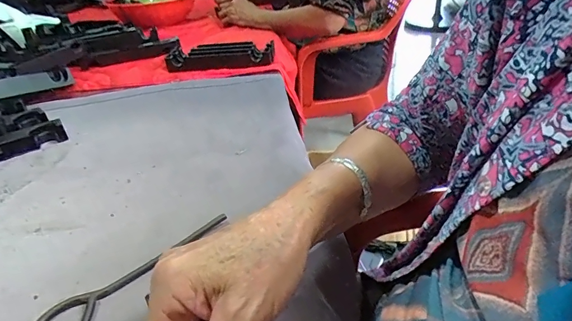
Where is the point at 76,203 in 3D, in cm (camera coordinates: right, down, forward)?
(-22.2, 4.6, 41.1)

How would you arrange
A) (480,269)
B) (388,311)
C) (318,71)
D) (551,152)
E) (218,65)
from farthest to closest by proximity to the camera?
(318,71) > (218,65) > (388,311) > (480,269) > (551,152)

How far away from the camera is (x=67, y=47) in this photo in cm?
76.5

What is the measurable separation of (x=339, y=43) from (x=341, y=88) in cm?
13.8

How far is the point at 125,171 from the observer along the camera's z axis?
1.482 feet

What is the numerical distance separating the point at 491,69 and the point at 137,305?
29.8 cm

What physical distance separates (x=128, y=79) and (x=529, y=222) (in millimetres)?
679

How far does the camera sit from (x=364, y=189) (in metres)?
0.292

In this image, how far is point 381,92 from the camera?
1173mm

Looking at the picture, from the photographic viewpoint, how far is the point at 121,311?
0.955 ft

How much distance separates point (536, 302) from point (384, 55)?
0.978 metres

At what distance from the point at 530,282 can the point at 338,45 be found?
831 millimetres

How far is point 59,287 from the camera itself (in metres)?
0.322

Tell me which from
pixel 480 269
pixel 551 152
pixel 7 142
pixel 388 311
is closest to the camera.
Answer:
pixel 551 152

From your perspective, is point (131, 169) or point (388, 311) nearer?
point (388, 311)

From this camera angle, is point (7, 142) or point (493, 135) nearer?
point (493, 135)

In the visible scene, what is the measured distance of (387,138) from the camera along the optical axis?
0.334 meters

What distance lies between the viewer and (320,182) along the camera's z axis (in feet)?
0.861

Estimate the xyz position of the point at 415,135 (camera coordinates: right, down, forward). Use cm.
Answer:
(11.4, -2.2, 34.2)

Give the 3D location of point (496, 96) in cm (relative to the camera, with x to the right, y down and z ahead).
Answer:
(12.4, -3.8, 22.8)

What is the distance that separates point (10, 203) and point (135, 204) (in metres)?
0.136

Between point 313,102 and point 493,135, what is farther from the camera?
point 313,102

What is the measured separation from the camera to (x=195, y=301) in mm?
199
